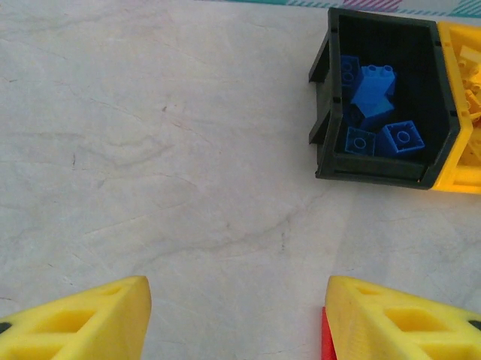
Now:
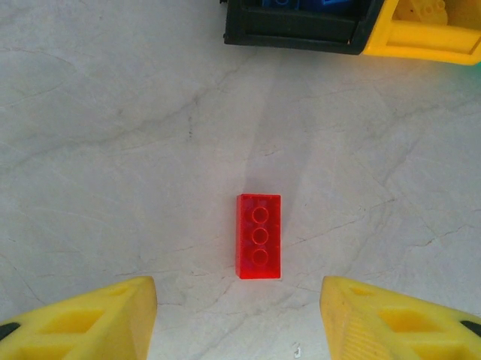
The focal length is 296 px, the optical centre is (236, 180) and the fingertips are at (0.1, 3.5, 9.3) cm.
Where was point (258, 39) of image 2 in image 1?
[344, 176]
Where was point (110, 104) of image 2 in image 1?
[221, 218]
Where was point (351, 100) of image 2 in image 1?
[422, 226]
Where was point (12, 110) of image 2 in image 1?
[150, 219]
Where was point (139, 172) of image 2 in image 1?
[240, 276]
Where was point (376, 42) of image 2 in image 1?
[444, 181]
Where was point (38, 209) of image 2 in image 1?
[158, 301]
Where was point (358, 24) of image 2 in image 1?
[427, 167]
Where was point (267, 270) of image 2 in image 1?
out of view
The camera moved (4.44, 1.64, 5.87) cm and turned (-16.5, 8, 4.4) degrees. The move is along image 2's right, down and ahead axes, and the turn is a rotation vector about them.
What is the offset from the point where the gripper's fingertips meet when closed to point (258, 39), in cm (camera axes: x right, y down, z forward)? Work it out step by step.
Match in image 1: (344, 176)
Lens distortion: small
Without the rotation = (344, 176) rotated by (16.5, -8, -4.4) degrees = (299, 83)
Disparity in y = 83 - 39 = 44 px
Pixels from centre = 83 - 180 = -97 px
Depth = (focal length · move down - pixels from centre · move ahead) / disparity = (296 · 1.64 - (-97) · 5.87) / 44 = (485.44 - (-569.39)) / 44 = 1054.83 / 44 = 24.0 cm
Right of the camera ≈ 1.8 cm
Down from the camera ≈ -11.6 cm
Offset = (right, down, depth) - fingertips = (1.8, -11.6, 24.0) - (0.1, 3.5, 9.3) = (1.7, -15.1, 14.7) cm
Between the fingers? no
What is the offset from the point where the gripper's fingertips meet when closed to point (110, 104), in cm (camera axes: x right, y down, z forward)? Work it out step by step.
Match in image 1: (221, 218)
Lens distortion: small
Without the rotation = (221, 218) rotated by (16.5, -8, -4.4) degrees = (178, 135)
Disparity in x = 178 - 110 = 68 px
Pixels from centre = 178 - 236 = -58 px
Depth = (focal length · move right - pixels from centre · move ahead) / disparity = (296 · 4.44 - (-58) · 5.87) / 68 = (1314.24 - (-340.46)) / 68 = 1654.7 / 68 = 24.3 cm
Right of the camera = (x - centre x) · depth / focal length = (110 - 236) · 24.3 / 296 = -10.3 cm
Down from the camera = (y - centre y) · depth / focal length = (104 - 180) · 24.3 / 296 = -6.2 cm
Offset = (right, down, depth) - fingertips = (-10.3, -6.2, 24.3) - (0.1, 3.5, 9.3) = (-10.4, -9.7, 15.0) cm
Between the fingers? no
